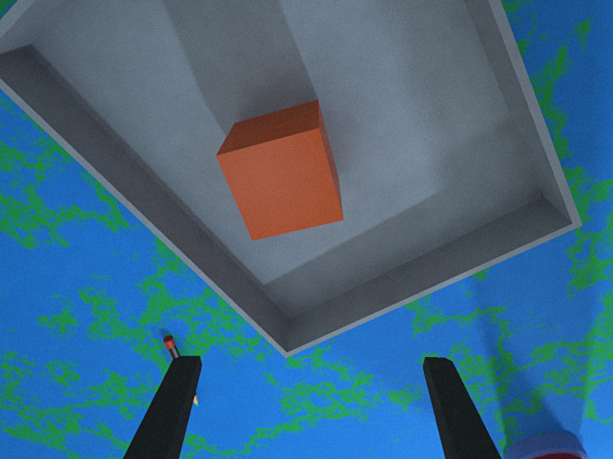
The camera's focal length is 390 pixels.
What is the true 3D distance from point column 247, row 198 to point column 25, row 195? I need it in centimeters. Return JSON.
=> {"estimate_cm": 19.4}
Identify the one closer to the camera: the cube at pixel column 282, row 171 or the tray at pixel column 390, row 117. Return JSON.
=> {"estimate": "cube"}
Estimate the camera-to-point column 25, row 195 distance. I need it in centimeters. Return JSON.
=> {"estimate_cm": 29.6}
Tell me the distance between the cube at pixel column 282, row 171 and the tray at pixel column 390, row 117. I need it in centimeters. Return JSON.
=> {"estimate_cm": 9.0}
